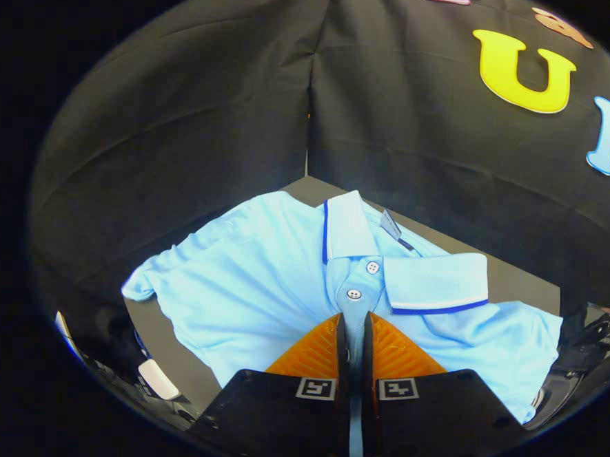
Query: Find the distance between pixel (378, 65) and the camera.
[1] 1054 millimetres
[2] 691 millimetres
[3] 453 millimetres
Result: 3
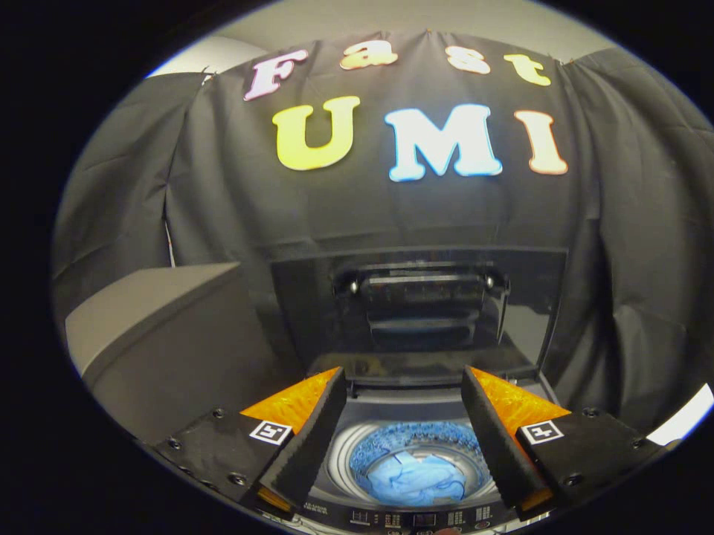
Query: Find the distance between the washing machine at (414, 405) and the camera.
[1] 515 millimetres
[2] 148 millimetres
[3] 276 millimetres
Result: 3
